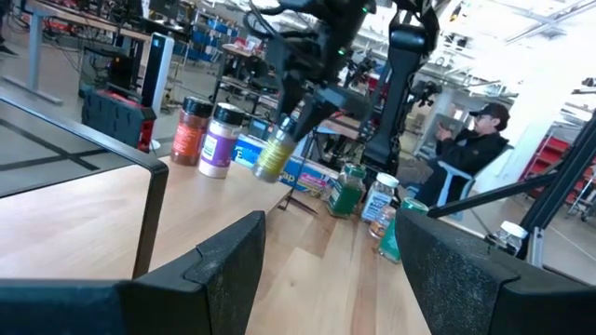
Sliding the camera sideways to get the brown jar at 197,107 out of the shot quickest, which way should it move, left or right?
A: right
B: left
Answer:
A
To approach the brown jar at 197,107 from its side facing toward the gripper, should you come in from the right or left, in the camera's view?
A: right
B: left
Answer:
A
